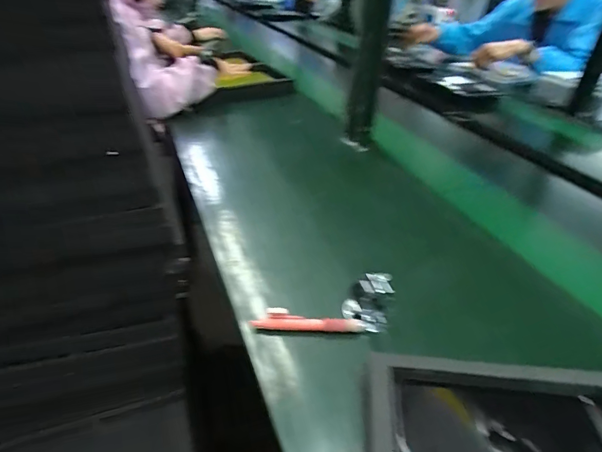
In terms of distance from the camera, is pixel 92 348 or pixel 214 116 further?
pixel 214 116

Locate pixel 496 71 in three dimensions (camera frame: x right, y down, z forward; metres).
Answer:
(0.750, -0.591, 1.468)

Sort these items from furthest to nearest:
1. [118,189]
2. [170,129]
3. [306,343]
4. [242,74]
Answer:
[242,74] → [170,129] → [118,189] → [306,343]

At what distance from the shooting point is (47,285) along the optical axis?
0.728 metres

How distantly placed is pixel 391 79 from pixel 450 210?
2.598 ft

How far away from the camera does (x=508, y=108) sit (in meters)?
1.219

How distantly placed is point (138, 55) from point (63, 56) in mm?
385

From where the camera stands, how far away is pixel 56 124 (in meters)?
0.581

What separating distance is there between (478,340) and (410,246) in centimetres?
15.9

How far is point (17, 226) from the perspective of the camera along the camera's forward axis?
0.651 m

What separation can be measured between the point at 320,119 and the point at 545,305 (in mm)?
621

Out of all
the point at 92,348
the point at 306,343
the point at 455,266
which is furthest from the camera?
the point at 92,348

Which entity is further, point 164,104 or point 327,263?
point 164,104

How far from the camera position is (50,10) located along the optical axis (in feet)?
1.755

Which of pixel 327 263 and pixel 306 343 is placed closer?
pixel 306 343

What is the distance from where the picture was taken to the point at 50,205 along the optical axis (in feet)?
2.135

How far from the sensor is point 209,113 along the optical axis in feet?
3.338

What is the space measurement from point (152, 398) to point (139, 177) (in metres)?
0.551

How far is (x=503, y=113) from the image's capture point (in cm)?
122.1

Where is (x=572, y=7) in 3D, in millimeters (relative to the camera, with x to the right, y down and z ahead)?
(1053, -846, 1485)

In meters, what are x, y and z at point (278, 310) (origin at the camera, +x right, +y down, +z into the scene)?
(-0.025, 0.095, 0.430)

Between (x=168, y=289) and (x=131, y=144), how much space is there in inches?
13.17

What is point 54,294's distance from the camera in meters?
0.744
